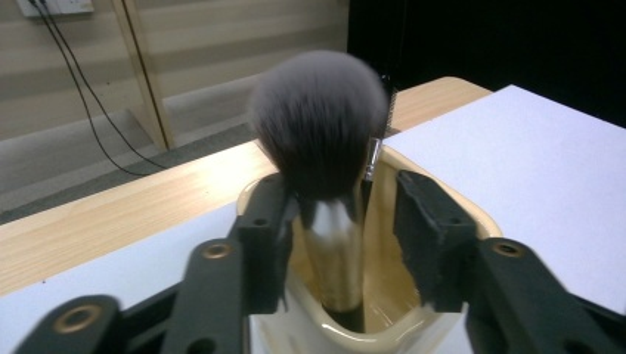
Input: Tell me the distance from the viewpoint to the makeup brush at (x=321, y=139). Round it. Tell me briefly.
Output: Approximately 3 inches.
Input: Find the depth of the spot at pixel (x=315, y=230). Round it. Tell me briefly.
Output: About 4 inches from the camera.
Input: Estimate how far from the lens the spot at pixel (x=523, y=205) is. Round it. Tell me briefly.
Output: Roughly 11 inches.
